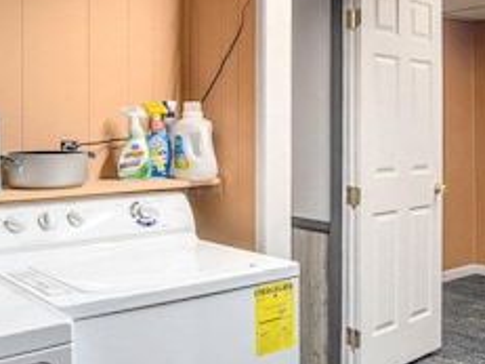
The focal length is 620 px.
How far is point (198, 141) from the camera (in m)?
2.250
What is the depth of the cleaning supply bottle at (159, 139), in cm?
225.8
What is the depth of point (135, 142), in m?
2.195
